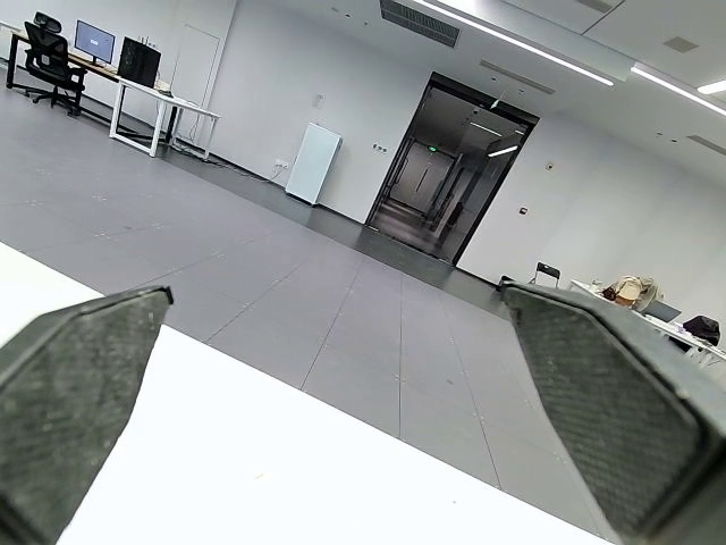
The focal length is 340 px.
From the lens, the point at (x=562, y=394) is about 74 mm away.
Between the point at (x=244, y=452) and the point at (x=301, y=414), the one that comes first in depth is the point at (x=244, y=452).
Looking at the point at (x=180, y=336) and the point at (x=209, y=433), the camera sits closer to the point at (x=209, y=433).
Looking through the camera, the point at (x=128, y=341) is about 79 mm away.
The point at (x=562, y=394) lies at a distance from the point at (x=128, y=341) of about 97 mm.
